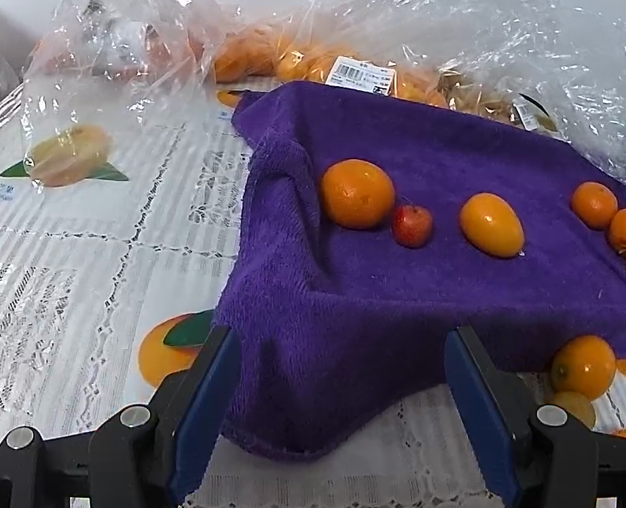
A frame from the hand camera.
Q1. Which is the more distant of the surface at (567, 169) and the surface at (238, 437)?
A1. The surface at (567, 169).

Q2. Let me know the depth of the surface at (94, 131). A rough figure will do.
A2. 247 mm.

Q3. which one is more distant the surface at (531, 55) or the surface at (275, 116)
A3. The surface at (531, 55).

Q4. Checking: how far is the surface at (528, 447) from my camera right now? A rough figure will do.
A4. 68 mm.

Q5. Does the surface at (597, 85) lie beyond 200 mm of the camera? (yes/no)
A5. Yes.

